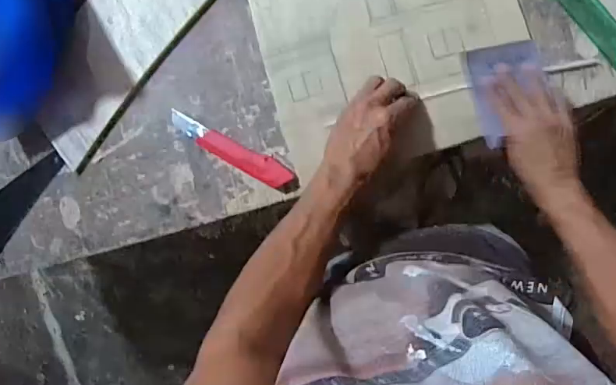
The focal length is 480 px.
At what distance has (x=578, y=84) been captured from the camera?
0.539 m

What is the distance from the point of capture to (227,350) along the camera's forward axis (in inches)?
13.66

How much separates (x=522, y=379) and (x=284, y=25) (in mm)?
486

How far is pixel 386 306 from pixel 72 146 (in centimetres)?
51.2

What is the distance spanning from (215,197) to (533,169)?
40.0 centimetres

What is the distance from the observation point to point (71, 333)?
1.738 metres

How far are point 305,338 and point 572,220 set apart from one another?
311mm

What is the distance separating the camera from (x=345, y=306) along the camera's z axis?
40.5cm

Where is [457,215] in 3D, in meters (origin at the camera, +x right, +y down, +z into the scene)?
(0.394, 0.065, 1.237)

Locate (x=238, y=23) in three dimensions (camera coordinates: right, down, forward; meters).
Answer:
(-0.097, -0.214, 0.595)

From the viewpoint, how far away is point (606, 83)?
531 millimetres

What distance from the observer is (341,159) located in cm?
51.0

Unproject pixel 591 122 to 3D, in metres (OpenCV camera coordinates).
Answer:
(0.857, -0.200, 1.269)

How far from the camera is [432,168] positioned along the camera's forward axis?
136.1cm

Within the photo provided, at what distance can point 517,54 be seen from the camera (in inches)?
21.27

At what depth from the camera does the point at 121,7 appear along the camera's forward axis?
2.004 ft
